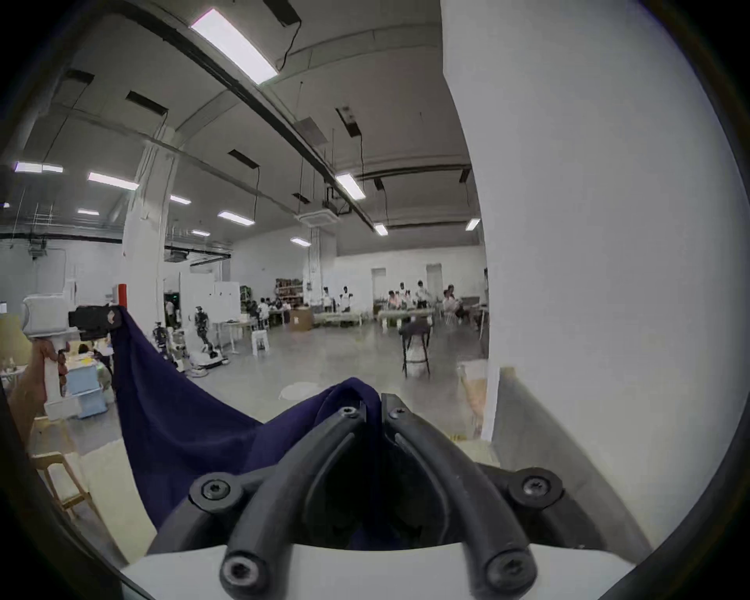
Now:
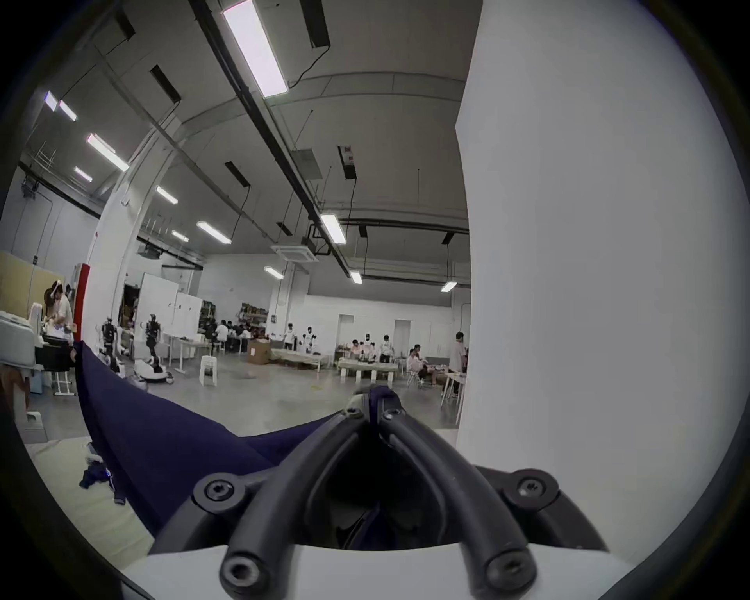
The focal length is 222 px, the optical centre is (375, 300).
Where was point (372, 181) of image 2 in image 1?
[377, 133]
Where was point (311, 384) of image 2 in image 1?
[355, 339]
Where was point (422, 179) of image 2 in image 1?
[426, 124]
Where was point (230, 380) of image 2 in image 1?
[280, 349]
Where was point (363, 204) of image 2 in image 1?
[374, 158]
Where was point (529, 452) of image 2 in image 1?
[534, 322]
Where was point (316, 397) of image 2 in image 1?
[363, 347]
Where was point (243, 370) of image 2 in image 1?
[291, 339]
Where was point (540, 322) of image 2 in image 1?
[524, 223]
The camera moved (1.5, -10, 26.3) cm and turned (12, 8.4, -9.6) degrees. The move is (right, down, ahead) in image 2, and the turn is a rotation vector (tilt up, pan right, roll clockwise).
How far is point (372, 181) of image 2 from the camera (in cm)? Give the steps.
Same point in image 1: (377, 133)
Lens distortion: too large to triangulate
Depth by eye ≈ 525.7 cm
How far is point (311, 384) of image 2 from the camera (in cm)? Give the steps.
Same point in image 1: (355, 339)
Lens distortion: small
Without the rotation = (355, 339) rotated by (-12, -8.4, 9.6) degrees = (308, 384)
Disparity in x = 308 − 311 = -3 px, too small to triangulate
Depth by eye ≈ 535.1 cm
